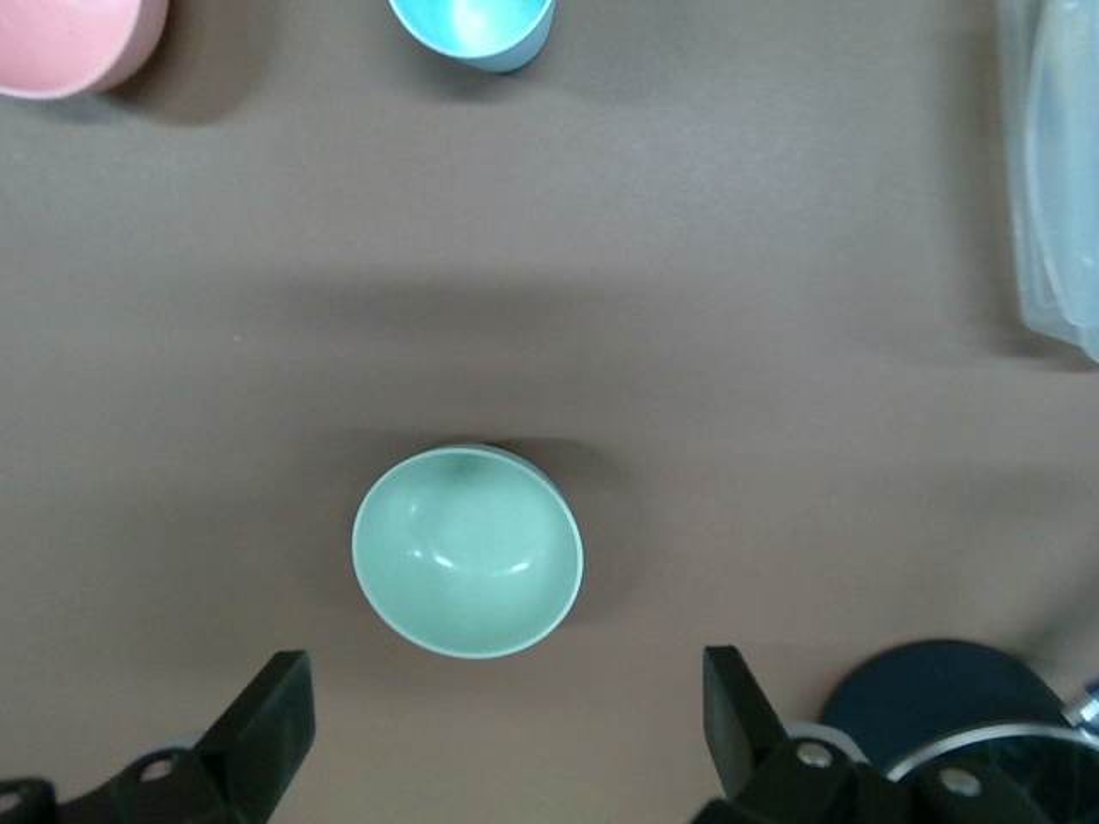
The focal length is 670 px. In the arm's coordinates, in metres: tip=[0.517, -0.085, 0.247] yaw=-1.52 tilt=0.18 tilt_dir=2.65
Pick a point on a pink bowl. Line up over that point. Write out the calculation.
Pink bowl: pixel (62, 47)
Spot straight below the gripper: (570, 401)
Error right in the picture ≈ -0.277 m
Error up in the picture ≈ 0.199 m
Picture right, in the arm's axes = (cos(yaw), sin(yaw)) = (cos(-1.52), sin(-1.52)) = (0.051, -0.999)
Picture up, in the arm's axes = (-sin(yaw), cos(yaw)) = (0.999, 0.051)
Move = error right × picture right + error up × picture up = -0.277 × (0.051, -0.999) + 0.199 × (0.999, 0.051) = (0.185, 0.287) m
Goal = tip + move = (0.517, -0.085) + (0.185, 0.287) = (0.702, 0.202) m
Distance to move = √(0.185² + 0.287²) = 0.341 m
Lined up before moving (within 0.02 m)? 0.341 ≥ 0.02, so no
